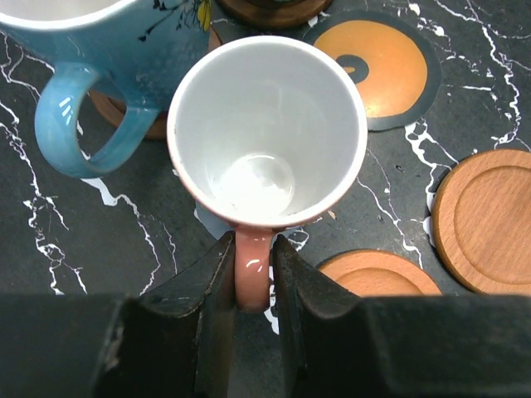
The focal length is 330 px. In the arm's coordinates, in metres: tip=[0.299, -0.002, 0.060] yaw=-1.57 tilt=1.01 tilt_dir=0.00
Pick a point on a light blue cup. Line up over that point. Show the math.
Light blue cup: at (129, 50)
Spot straight below the gripper: (255, 242)
Offset right in the picture ≈ -0.043 m
Offset up in the picture ≈ 0.066 m
Picture right, in the arm's axes = (cos(yaw), sin(yaw)) = (cos(-1.57), sin(-1.57)) = (0.001, -1.000)
Picture up, in the arm's axes = (-sin(yaw), cos(yaw)) = (1.000, 0.001)
Move = offset right × picture right + offset up × picture up = -0.043 × (0.001, -1.000) + 0.066 × (1.000, 0.001) = (0.066, 0.043) m
Goal = tip + move = (0.299, -0.002) + (0.066, 0.043) = (0.365, 0.041) m
Distance to move = √(0.066² + 0.043²) = 0.079 m
Lined up already (within 0.02 m)? 0.079 ≥ 0.02, so no
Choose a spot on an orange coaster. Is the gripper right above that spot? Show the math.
Orange coaster: at (482, 206)
Spot straight below the gripper: (255, 242)
Offset right in the picture ≈ 0.133 m
Offset up in the picture ≈ 0.021 m
Picture right, in the arm's axes = (cos(yaw), sin(yaw)) = (cos(-1.57), sin(-1.57)) = (0.001, -1.000)
Picture up, in the arm's axes = (-sin(yaw), cos(yaw)) = (1.000, 0.001)
Move = offset right × picture right + offset up × picture up = 0.133 × (0.001, -1.000) + 0.021 × (1.000, 0.001) = (0.021, -0.133) m
Goal = tip + move = (0.299, -0.002) + (0.021, -0.133) = (0.320, -0.135) m
Distance to move = √(0.021² + (-0.133)²) = 0.135 m
Lined up (within 0.02 m)? 0.135 ≥ 0.02, so no
